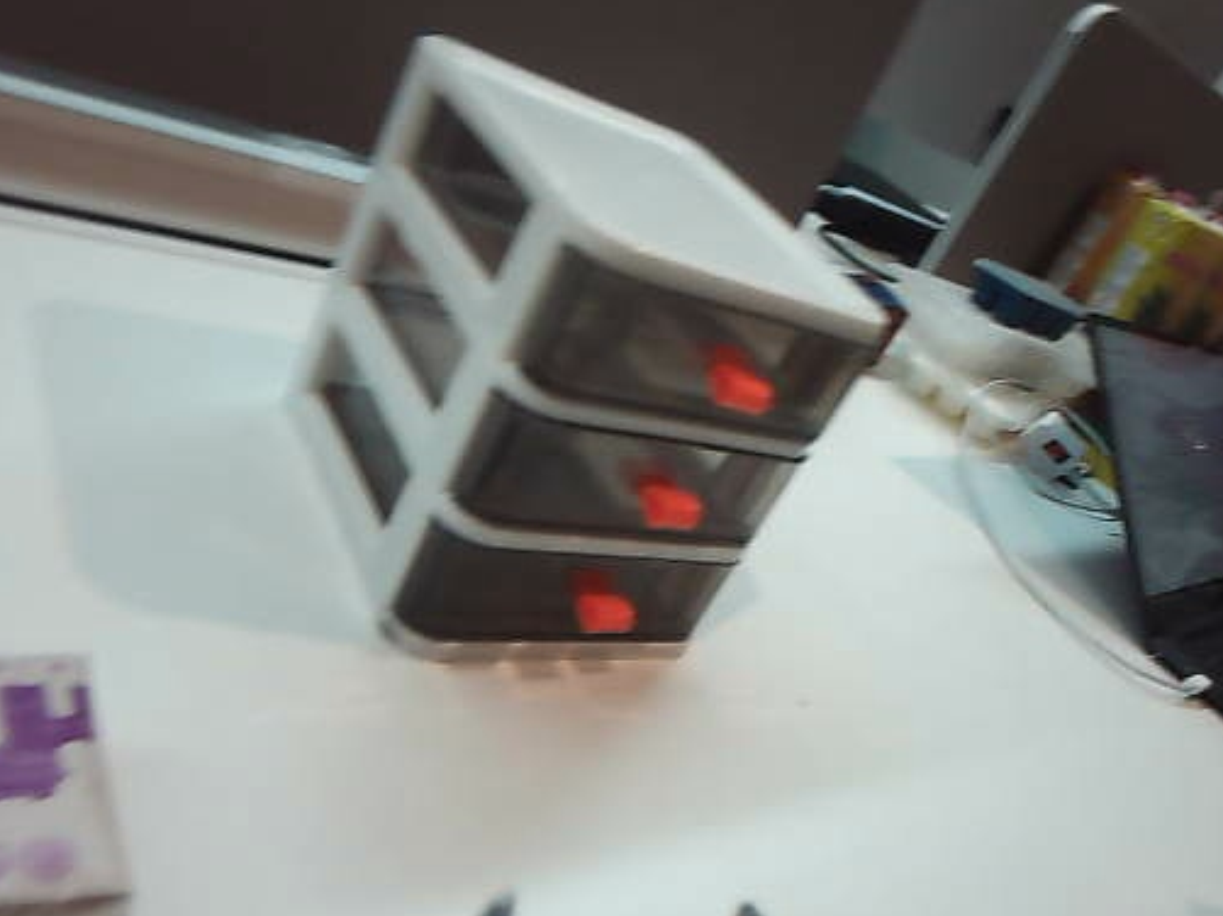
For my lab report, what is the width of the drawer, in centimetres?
4 cm
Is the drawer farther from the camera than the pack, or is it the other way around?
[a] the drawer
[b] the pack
a
